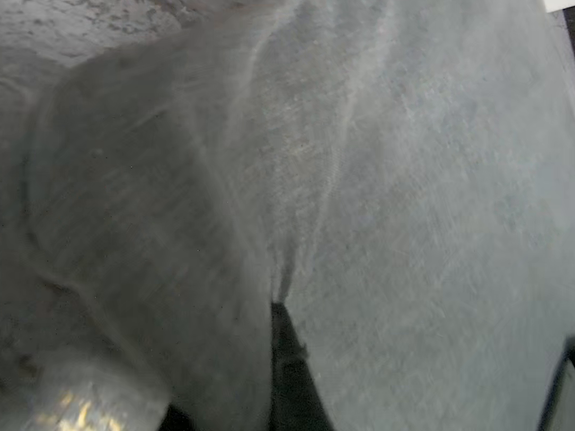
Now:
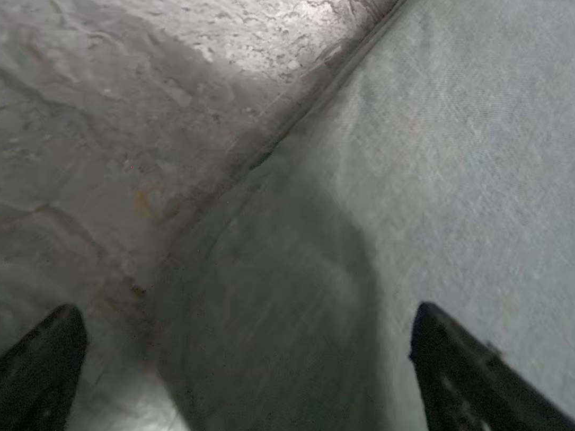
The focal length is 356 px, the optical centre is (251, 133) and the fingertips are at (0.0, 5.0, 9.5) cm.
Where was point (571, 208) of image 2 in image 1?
[489, 242]
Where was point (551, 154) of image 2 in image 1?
[478, 178]
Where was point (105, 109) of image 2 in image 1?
[2, 166]
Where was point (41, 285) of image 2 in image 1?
out of view
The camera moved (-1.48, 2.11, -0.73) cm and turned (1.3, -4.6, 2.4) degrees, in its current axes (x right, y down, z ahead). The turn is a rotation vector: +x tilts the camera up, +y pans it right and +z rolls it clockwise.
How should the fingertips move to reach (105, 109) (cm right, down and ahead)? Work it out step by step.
Match in image 1: (2, 166)
Lens distortion: small
With the camera's turn undone = (2, 166) rotated by (-1.3, 4.6, -2.4) degrees = (43, 182)
Parallax in y = 182 - 109 = 73 px
Pixels from centre = 182 - 133 = 49 px
Depth = (focal length * move down - pixels from centre * move ahead) / parallax = (356 * 2.11 - 49 * (-0.73)) / 73 = (751.16 - (-35.77)) / 73 = 786.93 / 73 = 10.8 cm
Right of the camera = (x - centre x) * depth / focal length = (105 - 251) * 10.8 / 356 = -4.4 cm
Down from the camera = (y - centre y) * depth / focal length = (109 - 133) * 10.8 / 356 = -0.7 cm
Offset = (right, down, depth) - fingertips = (-4.4, -0.7, 10.8) - (0.0, 5.0, 9.5) = (-4.4, -5.7, 1.3) cm
If I closed now, would that point be between the fingertips? no
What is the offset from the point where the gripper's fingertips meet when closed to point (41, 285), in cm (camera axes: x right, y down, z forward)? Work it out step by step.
Match in image 1: out of view, so can't triangulate
Estimated depth ~ 9.8 cm
Right of the camera ~ -5.8 cm
Down from the camera ~ 3.9 cm
Offset = (right, down, depth) - fingertips = (-5.8, 3.9, 9.8) - (0.0, 5.0, 9.5) = (-5.8, -1.1, 0.3) cm
If I closed now, would that point be between the fingertips? no
